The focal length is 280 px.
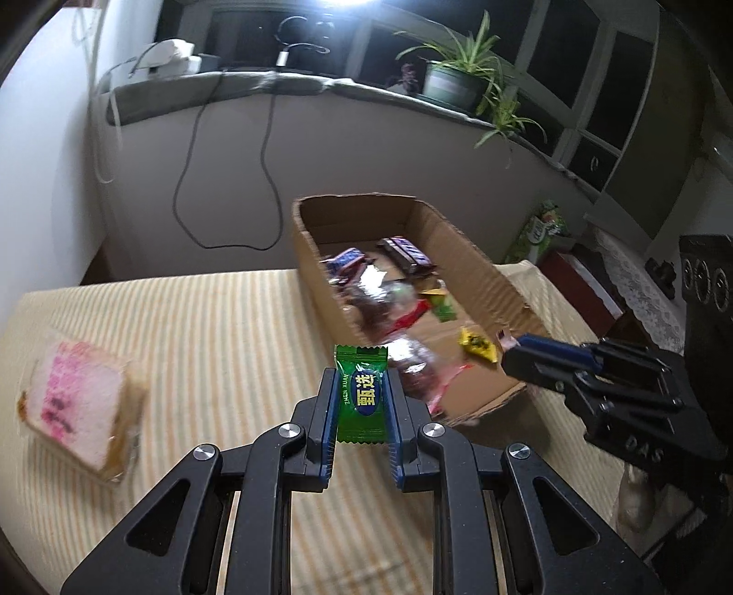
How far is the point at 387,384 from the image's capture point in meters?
0.110

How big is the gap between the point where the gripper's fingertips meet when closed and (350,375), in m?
0.010

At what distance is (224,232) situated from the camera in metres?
0.530

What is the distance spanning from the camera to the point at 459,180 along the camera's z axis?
24.42 inches

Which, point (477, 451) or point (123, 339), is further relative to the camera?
point (123, 339)

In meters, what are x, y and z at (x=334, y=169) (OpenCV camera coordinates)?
(-0.053, -0.271, 0.519)

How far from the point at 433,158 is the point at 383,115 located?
15.9cm

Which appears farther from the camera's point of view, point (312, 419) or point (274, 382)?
point (274, 382)

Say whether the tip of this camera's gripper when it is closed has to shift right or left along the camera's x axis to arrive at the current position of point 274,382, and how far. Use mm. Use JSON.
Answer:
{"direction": "left", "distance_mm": 65}

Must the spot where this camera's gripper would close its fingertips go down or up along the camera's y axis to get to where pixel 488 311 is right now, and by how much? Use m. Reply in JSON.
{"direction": "up", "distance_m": 0.027}

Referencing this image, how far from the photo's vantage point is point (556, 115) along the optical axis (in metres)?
1.203

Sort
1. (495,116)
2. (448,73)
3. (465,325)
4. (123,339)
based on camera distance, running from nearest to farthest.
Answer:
(123,339)
(465,325)
(495,116)
(448,73)

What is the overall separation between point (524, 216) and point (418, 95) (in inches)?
19.98

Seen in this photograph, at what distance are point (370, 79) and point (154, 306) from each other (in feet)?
4.098

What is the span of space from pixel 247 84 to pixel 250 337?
431mm

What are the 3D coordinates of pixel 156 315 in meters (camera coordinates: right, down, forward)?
(-0.184, 0.011, 0.205)

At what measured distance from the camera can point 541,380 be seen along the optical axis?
11.9 cm

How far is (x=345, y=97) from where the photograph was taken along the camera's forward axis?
415 mm

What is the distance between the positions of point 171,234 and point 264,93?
339 millimetres

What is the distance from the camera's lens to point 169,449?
139mm

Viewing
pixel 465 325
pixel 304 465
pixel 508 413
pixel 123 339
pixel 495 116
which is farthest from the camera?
pixel 495 116

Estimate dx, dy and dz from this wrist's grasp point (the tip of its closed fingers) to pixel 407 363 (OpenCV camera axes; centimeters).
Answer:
(3.2, 0.6, 5.8)

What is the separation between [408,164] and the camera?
555mm

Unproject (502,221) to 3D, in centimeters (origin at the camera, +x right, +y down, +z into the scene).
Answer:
(43.8, -25.4, 76.8)

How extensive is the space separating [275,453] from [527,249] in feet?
3.173

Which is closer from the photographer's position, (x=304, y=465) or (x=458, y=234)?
(x=304, y=465)

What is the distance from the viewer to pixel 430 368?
192 millimetres
